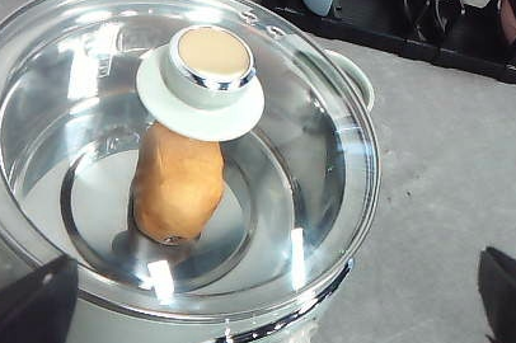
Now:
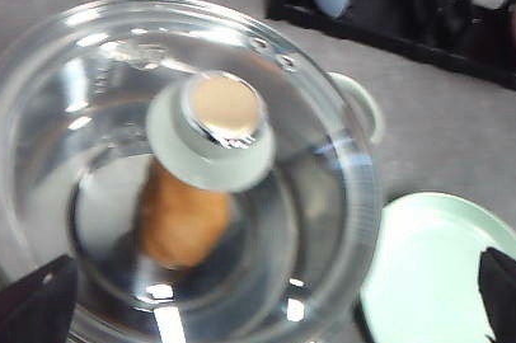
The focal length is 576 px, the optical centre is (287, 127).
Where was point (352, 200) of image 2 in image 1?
[348, 165]
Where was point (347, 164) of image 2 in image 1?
[341, 132]
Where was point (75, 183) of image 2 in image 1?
[69, 172]
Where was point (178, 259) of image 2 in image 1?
[175, 230]
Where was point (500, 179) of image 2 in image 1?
[500, 166]
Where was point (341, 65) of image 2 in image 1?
hidden
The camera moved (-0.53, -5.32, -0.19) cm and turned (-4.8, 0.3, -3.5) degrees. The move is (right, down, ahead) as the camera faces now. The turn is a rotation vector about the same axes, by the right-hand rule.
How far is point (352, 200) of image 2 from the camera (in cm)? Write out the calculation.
Match in image 1: (348, 165)
Lens distortion: small
Without the rotation = (348, 165) rotated by (4.8, -0.3, 3.5) degrees = (344, 120)
Disparity in y = 120 − 200 = -80 px
Pixels from centre = 120 − 127 = -7 px
Depth = (focal length × move down − pixels from centre × move ahead) ÷ disparity = (576 × (-5.32) − (-7) × (-0.19)) ÷ (-80) = (-3064.32 − 1.33) ÷ (-80) = -3065.65 ÷ (-80) = 38.3 cm
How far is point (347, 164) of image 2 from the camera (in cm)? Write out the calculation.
Match in image 1: (341, 132)
Lens distortion: small
Without the rotation = (341, 132) rotated by (4.8, -0.3, 3.5) degrees = (339, 87)
Disparity in y = 87 − 164 = -77 px
Pixels from centre = 87 − 127 = -40 px
Depth = (focal length × move down − pixels from centre × move ahead) ÷ disparity = (576 × (-5.32) − (-40) × (-0.19)) ÷ (-77) = (-3064.32 − 7.6) ÷ (-77) = -3071.92 ÷ (-77) = 39.9 cm
